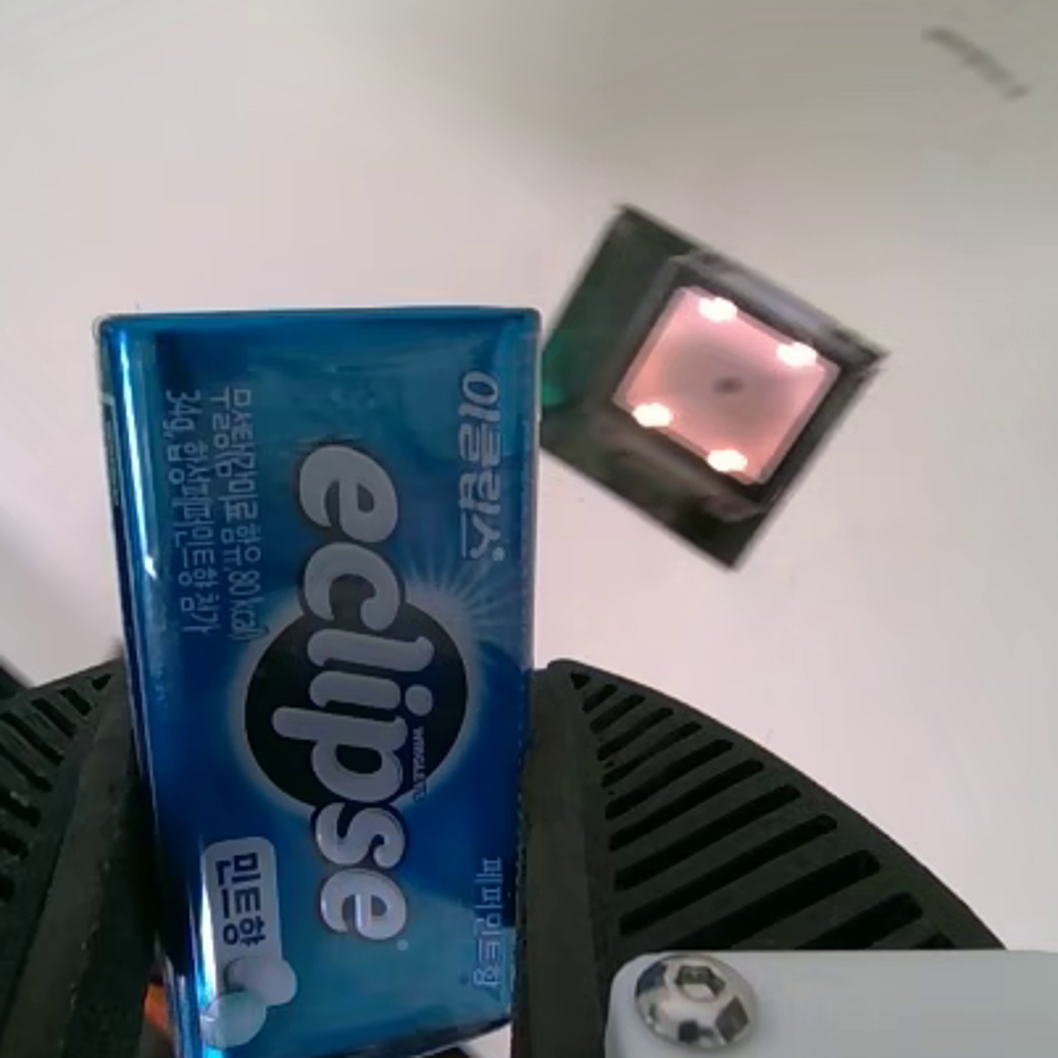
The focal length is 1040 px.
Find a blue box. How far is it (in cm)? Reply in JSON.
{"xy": [325, 467], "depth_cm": 9.1}
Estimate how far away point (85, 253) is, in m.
0.311
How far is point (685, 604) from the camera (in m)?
0.256
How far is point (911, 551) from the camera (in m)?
0.232
